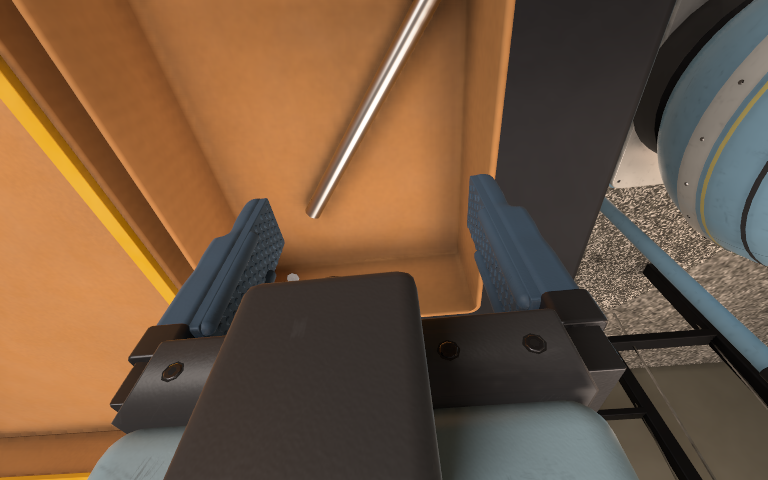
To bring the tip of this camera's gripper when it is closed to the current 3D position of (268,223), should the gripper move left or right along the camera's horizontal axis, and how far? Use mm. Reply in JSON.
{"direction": "left", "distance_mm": 47}

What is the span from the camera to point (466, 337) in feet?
0.227

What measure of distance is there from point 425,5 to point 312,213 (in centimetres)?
19.0

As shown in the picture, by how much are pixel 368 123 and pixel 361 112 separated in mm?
10

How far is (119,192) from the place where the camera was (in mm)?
269

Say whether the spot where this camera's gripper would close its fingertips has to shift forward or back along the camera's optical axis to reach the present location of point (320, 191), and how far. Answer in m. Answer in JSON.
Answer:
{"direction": "forward", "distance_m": 0.139}

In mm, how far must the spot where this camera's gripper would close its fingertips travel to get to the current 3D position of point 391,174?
154

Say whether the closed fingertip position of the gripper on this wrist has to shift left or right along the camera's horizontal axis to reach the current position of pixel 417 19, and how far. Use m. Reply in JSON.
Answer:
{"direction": "right", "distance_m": 0.029}

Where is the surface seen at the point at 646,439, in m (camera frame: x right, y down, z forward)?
(1.348, 1.024, 1.633)

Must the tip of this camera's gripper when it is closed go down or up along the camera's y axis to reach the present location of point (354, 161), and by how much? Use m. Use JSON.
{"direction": "up", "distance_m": 0.058}

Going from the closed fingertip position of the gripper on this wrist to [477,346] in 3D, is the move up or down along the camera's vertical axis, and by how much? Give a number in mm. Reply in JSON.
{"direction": "down", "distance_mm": 37}

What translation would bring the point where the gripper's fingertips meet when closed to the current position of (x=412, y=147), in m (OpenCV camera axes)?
(0.032, -0.069, 0.129)

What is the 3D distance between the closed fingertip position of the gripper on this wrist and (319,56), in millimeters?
156

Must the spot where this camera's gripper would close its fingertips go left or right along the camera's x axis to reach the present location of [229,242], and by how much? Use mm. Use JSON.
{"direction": "left", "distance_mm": 54}

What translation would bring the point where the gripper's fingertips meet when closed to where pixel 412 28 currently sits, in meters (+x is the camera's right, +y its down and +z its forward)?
(0.026, -0.130, 0.060)

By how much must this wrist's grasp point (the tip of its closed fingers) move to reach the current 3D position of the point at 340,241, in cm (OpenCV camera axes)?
(-4.2, 1.6, 19.6)

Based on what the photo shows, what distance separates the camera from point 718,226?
55.5 cm

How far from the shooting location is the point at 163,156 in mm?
234

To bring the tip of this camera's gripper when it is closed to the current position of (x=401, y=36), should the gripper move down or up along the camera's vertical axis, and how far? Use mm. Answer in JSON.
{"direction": "up", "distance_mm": 128}
